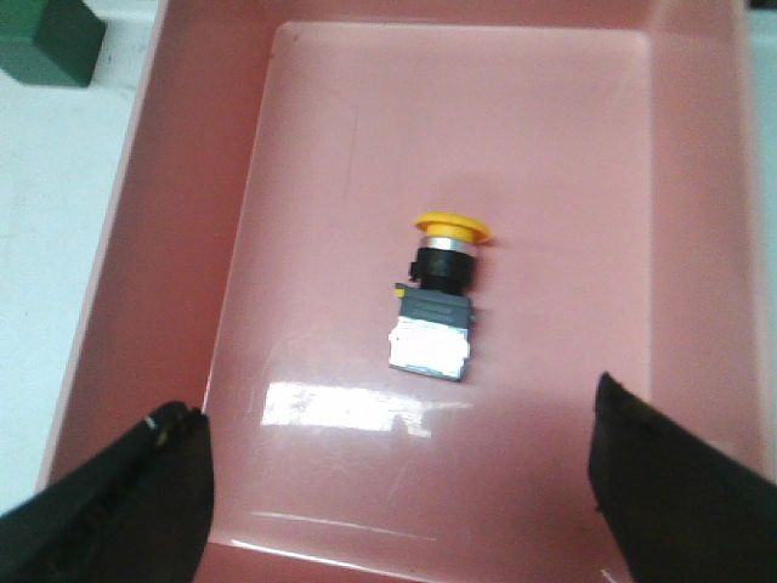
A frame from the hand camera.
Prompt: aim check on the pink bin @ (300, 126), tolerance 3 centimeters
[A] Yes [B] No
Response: B

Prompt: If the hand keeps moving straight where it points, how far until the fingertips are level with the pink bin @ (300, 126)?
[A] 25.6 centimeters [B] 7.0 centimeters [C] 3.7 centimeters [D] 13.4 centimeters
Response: A

